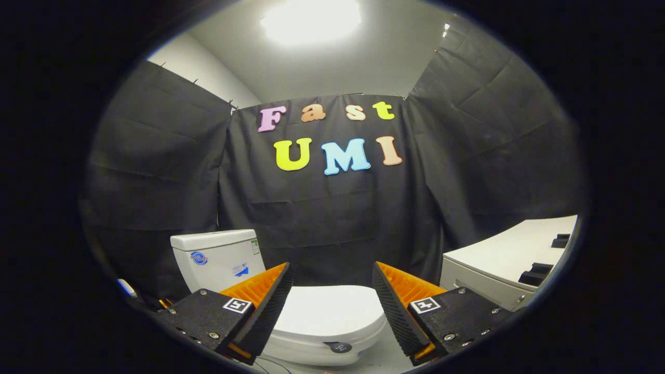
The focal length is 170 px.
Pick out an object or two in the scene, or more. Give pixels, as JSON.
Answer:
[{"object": "tank sticker", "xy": [198, 257]}, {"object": "shut toilet lid", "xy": [324, 314]}]

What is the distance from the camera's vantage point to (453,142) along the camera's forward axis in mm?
873

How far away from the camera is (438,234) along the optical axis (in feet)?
3.185

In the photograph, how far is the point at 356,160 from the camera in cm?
129.3

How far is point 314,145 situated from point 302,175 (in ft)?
1.057

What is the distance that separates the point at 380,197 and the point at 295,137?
952 millimetres

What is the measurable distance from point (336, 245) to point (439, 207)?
73.6 cm

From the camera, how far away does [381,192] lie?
1.200m

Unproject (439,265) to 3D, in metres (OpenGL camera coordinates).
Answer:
(0.666, -0.541, -0.880)

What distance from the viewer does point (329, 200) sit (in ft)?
3.960

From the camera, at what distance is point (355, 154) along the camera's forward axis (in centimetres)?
131.1

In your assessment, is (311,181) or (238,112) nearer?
(311,181)

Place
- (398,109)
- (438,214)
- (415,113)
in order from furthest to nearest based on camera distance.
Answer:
1. (398,109)
2. (415,113)
3. (438,214)

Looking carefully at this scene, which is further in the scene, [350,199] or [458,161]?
[350,199]

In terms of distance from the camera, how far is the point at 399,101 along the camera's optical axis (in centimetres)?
147.7

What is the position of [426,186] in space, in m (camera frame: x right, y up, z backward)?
(0.624, 0.062, -1.081)

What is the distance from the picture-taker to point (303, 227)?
1150 millimetres

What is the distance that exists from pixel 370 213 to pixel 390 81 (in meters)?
2.633
